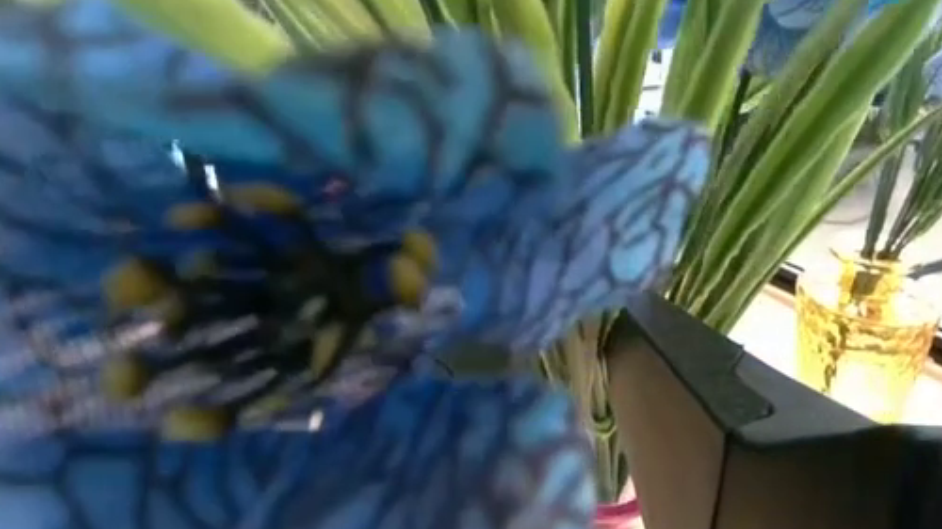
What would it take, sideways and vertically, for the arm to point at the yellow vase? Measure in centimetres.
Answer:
17.6 cm right / 11.9 cm down.
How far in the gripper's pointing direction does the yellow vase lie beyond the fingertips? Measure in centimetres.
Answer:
Around 18.6 cm.
